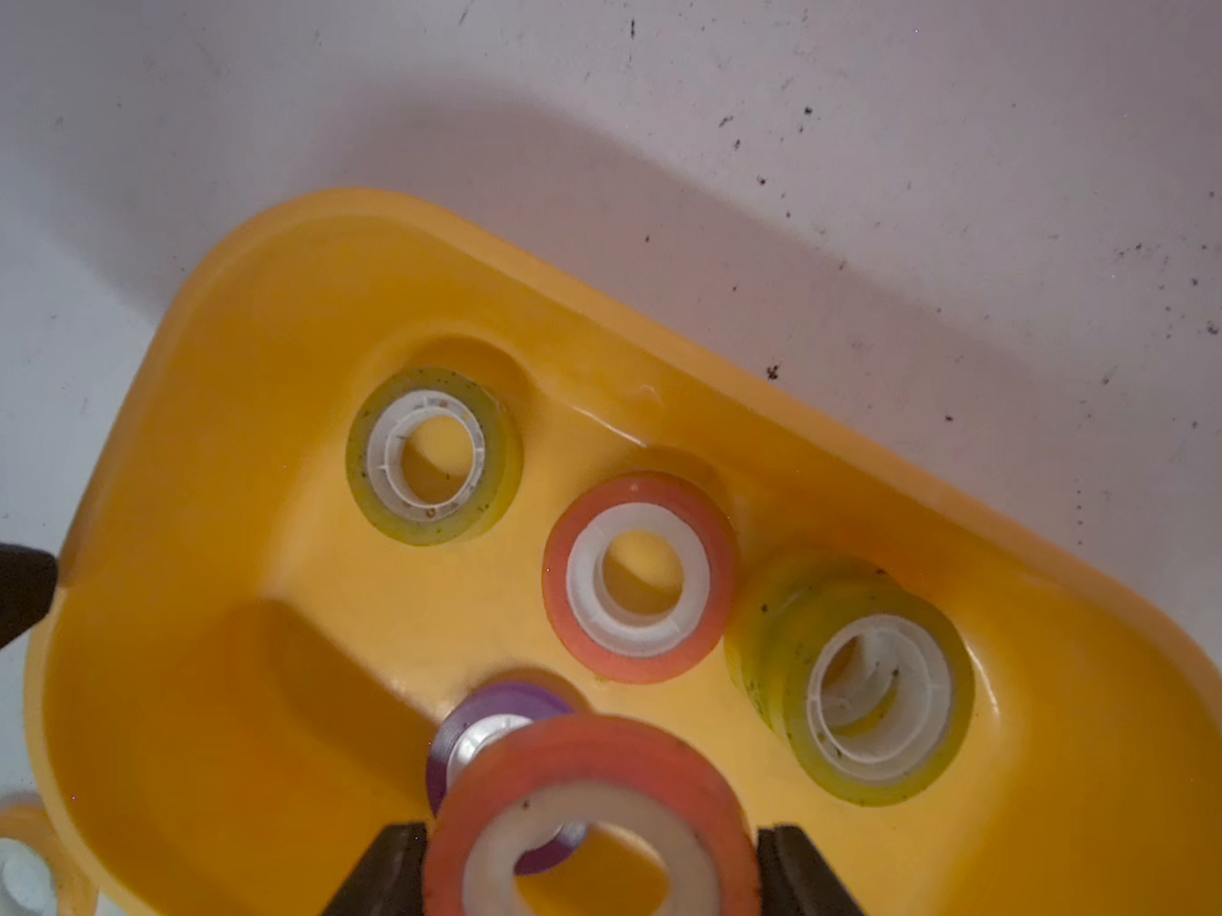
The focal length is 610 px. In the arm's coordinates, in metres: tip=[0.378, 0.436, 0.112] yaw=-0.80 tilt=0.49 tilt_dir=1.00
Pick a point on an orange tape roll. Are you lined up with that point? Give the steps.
Orange tape roll: pixel (590, 744)
Spot straight below the gripper: (649, 696)
Error right in the picture ≈ -0.003 m
Error up in the picture ≈ 0.020 m (measured parallel to the ground, though from here the point appears below the landing spot)
Picture right, in the arm's axes = (cos(yaw), sin(yaw)) = (cos(-0.80), sin(-0.80)) = (0.697, -0.717)
Picture up, in the arm's axes = (-sin(yaw), cos(yaw)) = (0.717, 0.697)
Move = error right × picture right + error up × picture up = -0.003 × (0.697, -0.717) + 0.020 × (0.717, 0.697) = (0.012, 0.016) m
Target = tip + move = (0.378, 0.436) + (0.012, 0.016) = (0.390, 0.452) m
Distance to move = √(0.012² + 0.016²) = 0.02000 m
Lined up (within 0.02 m)? 0.02000 ≥ 0.02, so no
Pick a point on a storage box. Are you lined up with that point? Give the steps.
Storage box: pixel (1084, 821)
Spot straight below the gripper: (649, 696)
Error right in the picture ≈ 0.104 m
Error up in the picture ≈ -0.015 m
Picture right, in the arm's axes = (cos(yaw), sin(yaw)) = (cos(-0.80), sin(-0.80)) = (0.697, -0.717)
Picture up, in the arm's axes = (-sin(yaw), cos(yaw)) = (0.717, 0.697)
Move = error right × picture right + error up × picture up = 0.104 × (0.697, -0.717) + (-0.015) × (0.717, 0.697) = (0.062, -0.085) m
Target = tip + move = (0.378, 0.436) + (0.062, -0.085) = (0.440, 0.351) m
Distance to move = √(0.062² + (-0.085)²) = 0.105 m
Lined up (within 0.02 m)? 0.105 ≥ 0.02, so no
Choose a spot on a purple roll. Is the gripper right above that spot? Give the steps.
Purple roll: pixel (488, 717)
Spot straight below the gripper: (649, 696)
Error right in the picture ≈ -0.049 m
Error up in the picture ≈ -0.006 m
Picture right, in the arm's axes = (cos(yaw), sin(yaw)) = (cos(-0.80), sin(-0.80)) = (0.697, -0.717)
Picture up, in the arm's axes = (-sin(yaw), cos(yaw)) = (0.717, 0.697)
Move = error right × picture right + error up × picture up = -0.049 × (0.697, -0.717) + (-0.006) × (0.717, 0.697) = (-0.038, 0.031) m
Target = tip + move = (0.378, 0.436) + (-0.038, 0.031) = (0.340, 0.467) m
Distance to move = √((-0.038)² + 0.031²) = 0.049 m
Lined up (within 0.02 m)? 0.049 ≥ 0.02, so no
